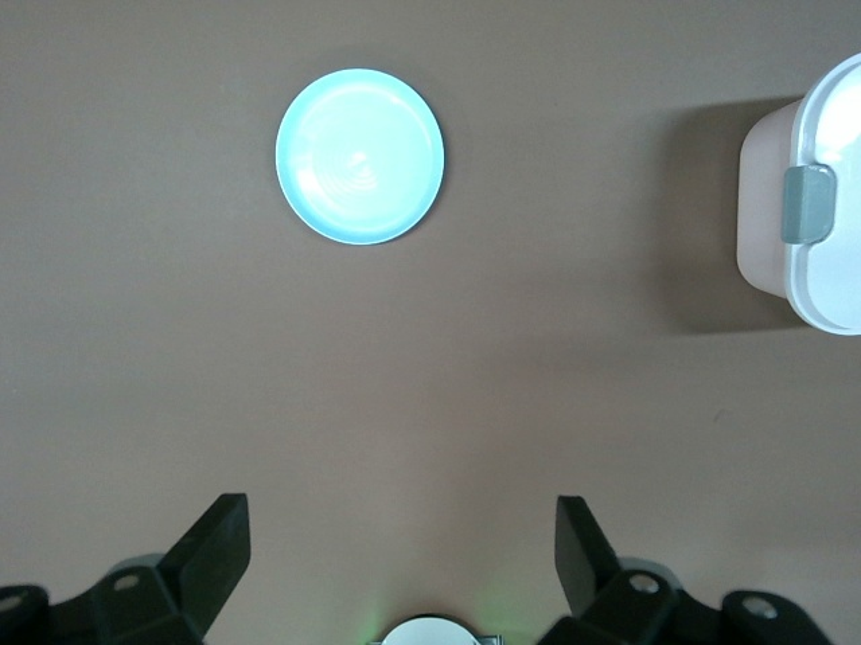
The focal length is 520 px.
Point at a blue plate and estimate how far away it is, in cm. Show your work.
Position in the image: (359, 157)
Opposite edges: (359, 69), (359, 243)
Size in the image = 243 - 69 = 174 px
True size ≈ 18.5 cm
Depth = focal length · true size / size in the image = 520 · 18.5 / 174 = 55.3 cm
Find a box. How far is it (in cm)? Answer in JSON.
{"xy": [814, 217], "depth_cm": 43.8}
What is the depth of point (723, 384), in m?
0.633
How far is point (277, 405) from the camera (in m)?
0.652
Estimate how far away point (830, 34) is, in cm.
54.9
